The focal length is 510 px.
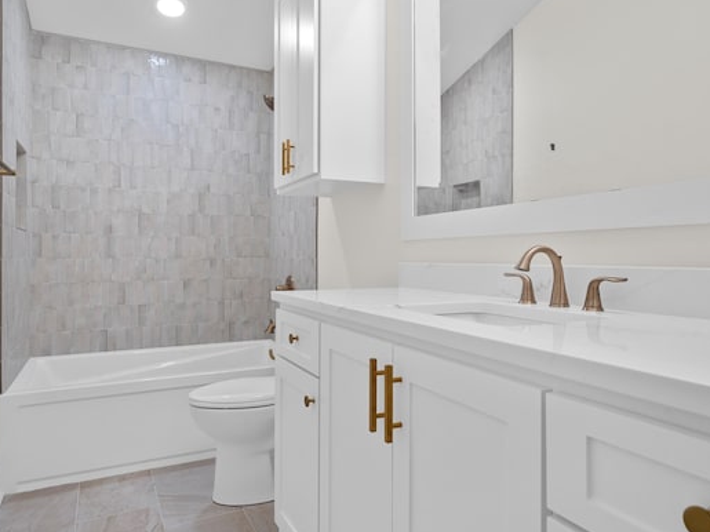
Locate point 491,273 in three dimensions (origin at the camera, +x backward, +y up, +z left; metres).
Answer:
(-1.48, -0.02, -0.40)

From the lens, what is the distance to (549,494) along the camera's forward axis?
63cm

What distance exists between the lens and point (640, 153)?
43.3 inches

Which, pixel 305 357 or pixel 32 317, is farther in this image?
pixel 32 317

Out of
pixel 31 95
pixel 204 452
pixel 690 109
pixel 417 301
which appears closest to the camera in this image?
pixel 690 109

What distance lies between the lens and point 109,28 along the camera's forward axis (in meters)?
3.20

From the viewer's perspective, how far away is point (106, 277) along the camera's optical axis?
3.44 metres

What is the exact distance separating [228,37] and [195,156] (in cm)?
85

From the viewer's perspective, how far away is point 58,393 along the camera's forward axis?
2439 millimetres

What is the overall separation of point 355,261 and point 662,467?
187 cm

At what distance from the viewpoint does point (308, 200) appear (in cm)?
313

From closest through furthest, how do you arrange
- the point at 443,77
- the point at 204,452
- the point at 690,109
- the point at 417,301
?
the point at 690,109, the point at 417,301, the point at 443,77, the point at 204,452

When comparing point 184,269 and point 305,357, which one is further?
point 184,269

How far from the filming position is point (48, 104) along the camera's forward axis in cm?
325

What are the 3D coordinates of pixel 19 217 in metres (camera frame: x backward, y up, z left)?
(-2.99, 0.28, 1.94)

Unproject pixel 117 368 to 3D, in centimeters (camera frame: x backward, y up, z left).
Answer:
(-333, -66, 153)

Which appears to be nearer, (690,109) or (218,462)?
(690,109)

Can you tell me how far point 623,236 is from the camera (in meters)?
1.14

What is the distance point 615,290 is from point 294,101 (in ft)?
4.78

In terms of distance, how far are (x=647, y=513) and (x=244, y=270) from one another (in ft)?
11.5

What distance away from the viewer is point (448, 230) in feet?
5.56

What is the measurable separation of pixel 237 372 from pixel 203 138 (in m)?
1.80

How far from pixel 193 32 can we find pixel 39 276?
1.84m
